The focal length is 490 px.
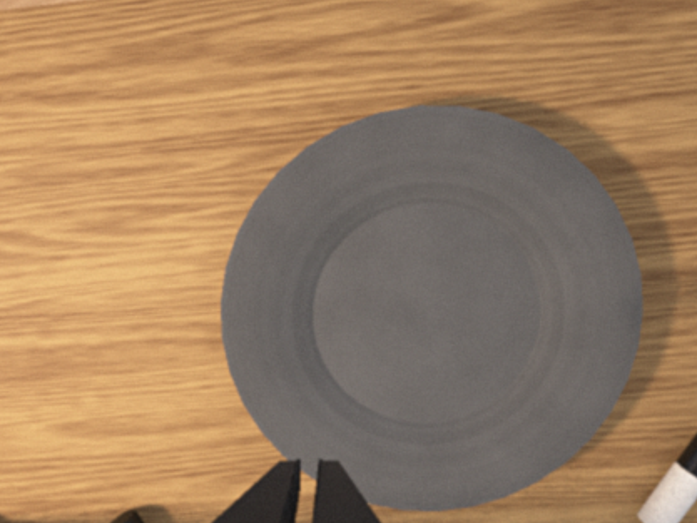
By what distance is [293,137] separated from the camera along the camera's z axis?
211mm

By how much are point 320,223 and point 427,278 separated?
0.053 meters

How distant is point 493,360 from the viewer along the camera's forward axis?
220 millimetres

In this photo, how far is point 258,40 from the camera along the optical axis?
205 millimetres

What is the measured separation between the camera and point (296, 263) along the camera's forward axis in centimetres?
21.1

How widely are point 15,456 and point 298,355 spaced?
0.508ft

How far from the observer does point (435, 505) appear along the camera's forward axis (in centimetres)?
22.2

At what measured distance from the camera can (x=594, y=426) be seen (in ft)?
0.699

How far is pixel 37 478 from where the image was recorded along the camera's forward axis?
243 millimetres

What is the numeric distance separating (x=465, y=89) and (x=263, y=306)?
12.7 centimetres

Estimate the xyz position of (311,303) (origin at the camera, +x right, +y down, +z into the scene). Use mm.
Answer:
(-16, 19, 219)

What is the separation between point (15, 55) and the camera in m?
0.210

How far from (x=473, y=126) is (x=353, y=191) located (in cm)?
5.5

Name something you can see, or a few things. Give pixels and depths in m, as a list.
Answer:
- plate [432,306]: 0.217 m
- battery [682,483]: 0.218 m

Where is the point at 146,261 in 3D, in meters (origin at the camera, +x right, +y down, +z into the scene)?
(-0.092, 0.000, 0.223)
